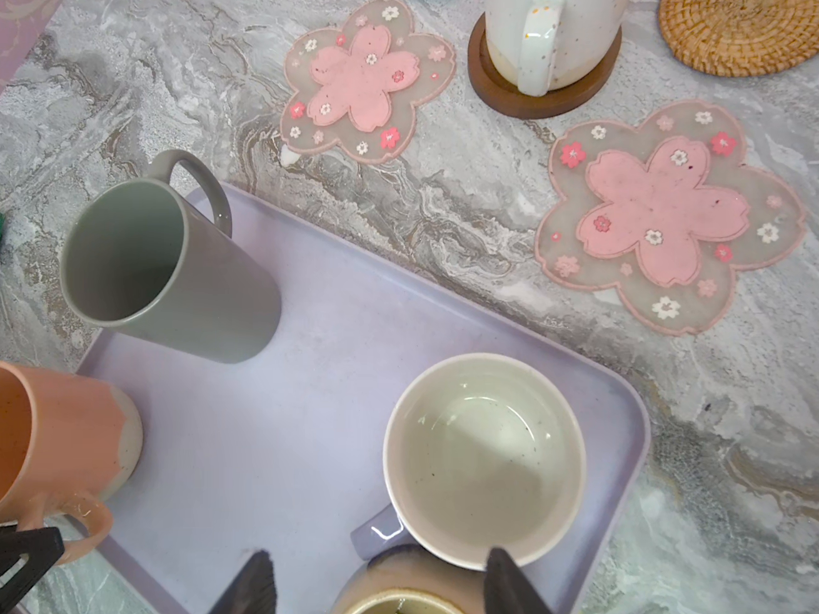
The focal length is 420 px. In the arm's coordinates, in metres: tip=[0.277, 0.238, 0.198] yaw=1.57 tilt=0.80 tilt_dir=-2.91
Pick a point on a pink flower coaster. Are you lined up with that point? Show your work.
Pink flower coaster: pixel (666, 216)
Going straight down, the gripper lands at: (423, 525)
Error right in the image: about 0.157 m
Error up in the image: about 0.169 m
Image right, in the arm's axes = (cos(yaw), sin(yaw)) = (cos(1.57), sin(1.57)) = (0.001, 1.000)
Image up, in the arm's axes = (-sin(yaw), cos(yaw)) = (-1.000, 0.001)
Move = error right * image right + error up * image up = 0.157 * (0.001, 1.000) + 0.169 * (-1.000, 0.001) = (-0.169, 0.157) m
Target = tip + move = (0.277, 0.238) + (-0.169, 0.157) = (0.108, 0.395) m
Length of the move = sqrt((-0.169)^2 + 0.157^2) = 0.231 m
Lined up (within 0.02 m)? 0.231 >= 0.02, so no
